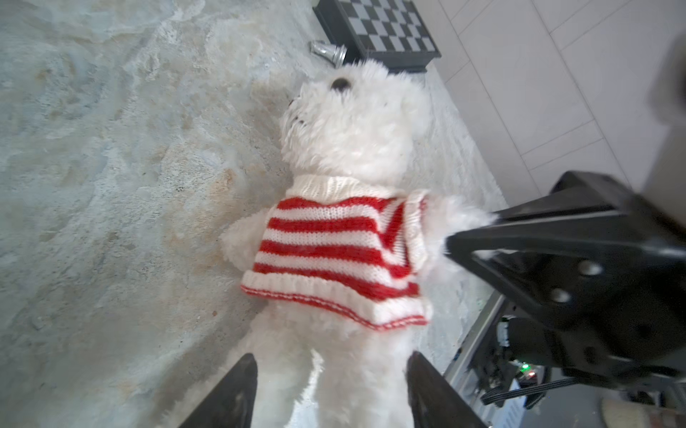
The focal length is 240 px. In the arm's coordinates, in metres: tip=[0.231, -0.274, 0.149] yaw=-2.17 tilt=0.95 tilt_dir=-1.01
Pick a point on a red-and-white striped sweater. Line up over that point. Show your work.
Red-and-white striped sweater: at (334, 241)
Where the gripper would land: (248, 347)
Gap right in the picture ≈ 0.020 m
Gap up in the picture ≈ 0.060 m
Picture right, in the arm's axes = (cos(yaw), sin(yaw)) = (cos(-2.17), sin(-2.17)) = (-0.564, -0.826)
Picture up, in the arm's axes = (-sin(yaw), cos(yaw)) = (0.826, -0.564)
Move = gap right · picture right + gap up · picture up = 0.020 · (-0.564, -0.826) + 0.060 · (0.826, -0.564) = (0.038, -0.050) m
Target = tip + move = (0.231, -0.274) + (0.038, -0.050) = (0.269, -0.324) m
Length of the move = √(0.038² + (-0.050)²) = 0.063 m
Lined up to begin with (within 0.02 m)? 0.063 ≥ 0.02, so no
